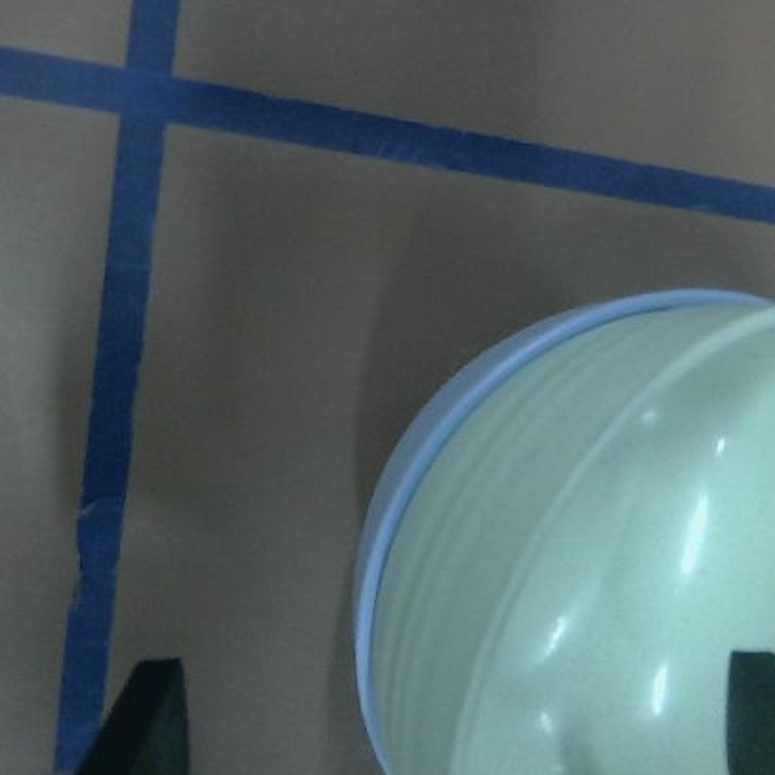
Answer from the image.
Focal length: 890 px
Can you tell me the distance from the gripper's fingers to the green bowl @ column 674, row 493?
I'd put it at 0.10 m.
